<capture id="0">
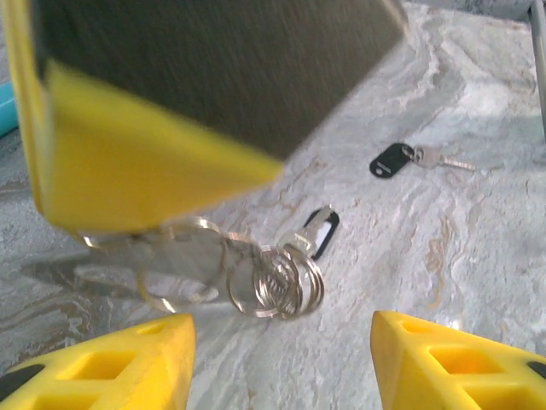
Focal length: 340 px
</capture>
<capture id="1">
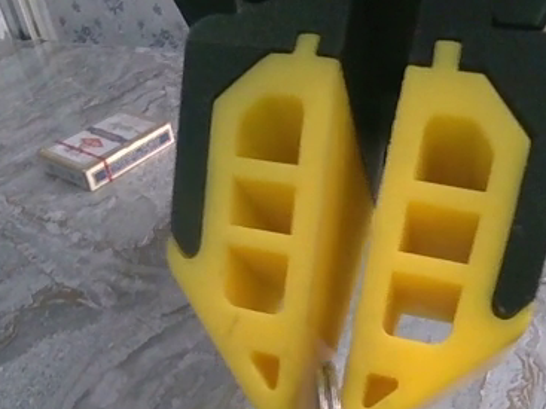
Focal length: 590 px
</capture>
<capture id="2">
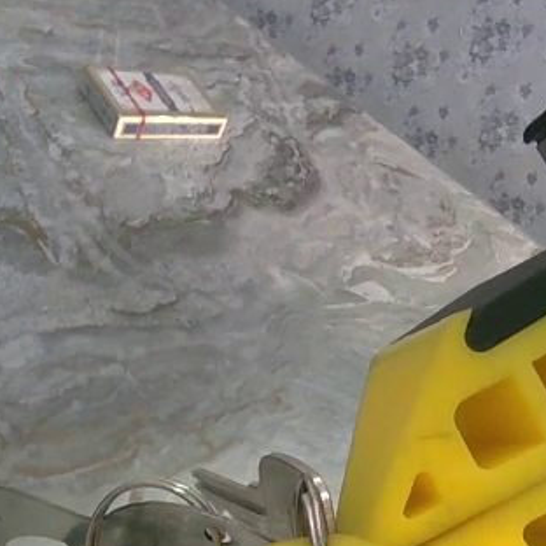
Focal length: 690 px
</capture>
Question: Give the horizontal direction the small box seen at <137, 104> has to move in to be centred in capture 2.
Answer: Right

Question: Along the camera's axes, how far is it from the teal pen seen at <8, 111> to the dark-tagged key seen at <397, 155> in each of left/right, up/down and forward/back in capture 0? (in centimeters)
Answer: 33.5 centimetres right, 3.8 centimetres down, 0.4 centimetres forward

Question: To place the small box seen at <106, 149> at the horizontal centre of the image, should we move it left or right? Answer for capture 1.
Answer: Right

